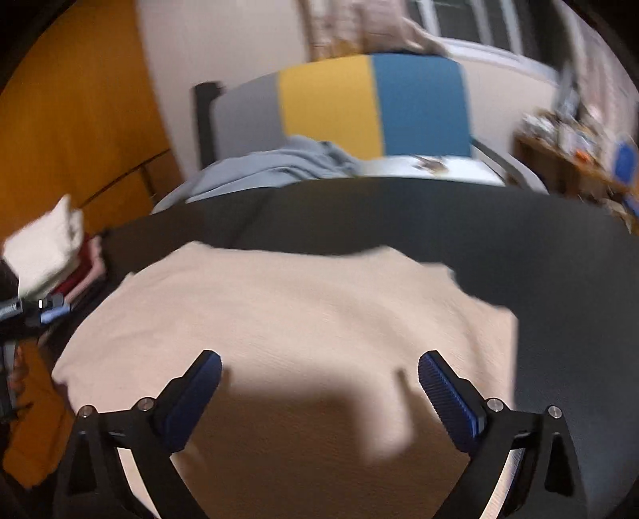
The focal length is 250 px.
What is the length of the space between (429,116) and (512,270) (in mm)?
802

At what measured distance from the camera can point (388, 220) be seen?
1.023ft

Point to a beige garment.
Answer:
(288, 319)

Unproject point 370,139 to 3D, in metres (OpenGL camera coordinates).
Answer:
(0.193, 0.531, -0.808)

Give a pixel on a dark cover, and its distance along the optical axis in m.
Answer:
(399, 215), 0.317 m

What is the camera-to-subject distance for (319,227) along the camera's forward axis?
12.84 inches

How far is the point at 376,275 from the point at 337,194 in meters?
0.233

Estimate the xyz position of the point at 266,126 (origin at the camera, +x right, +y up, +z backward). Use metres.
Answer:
(-0.221, 0.648, -0.874)

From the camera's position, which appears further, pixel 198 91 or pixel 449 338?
pixel 198 91

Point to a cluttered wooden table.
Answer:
[575,159]

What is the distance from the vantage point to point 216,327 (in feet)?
0.595

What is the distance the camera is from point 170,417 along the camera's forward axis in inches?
2.37

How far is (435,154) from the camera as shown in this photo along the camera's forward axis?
30.18 inches

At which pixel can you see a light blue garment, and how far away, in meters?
(275, 167), 0.736 meters

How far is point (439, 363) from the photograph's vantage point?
93mm

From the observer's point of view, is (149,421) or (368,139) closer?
(149,421)

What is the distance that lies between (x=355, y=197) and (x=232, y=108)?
0.930m

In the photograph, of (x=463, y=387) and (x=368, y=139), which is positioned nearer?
(x=463, y=387)

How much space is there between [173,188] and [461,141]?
157.8 centimetres

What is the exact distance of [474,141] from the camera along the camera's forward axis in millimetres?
696

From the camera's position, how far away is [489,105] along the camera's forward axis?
742 millimetres
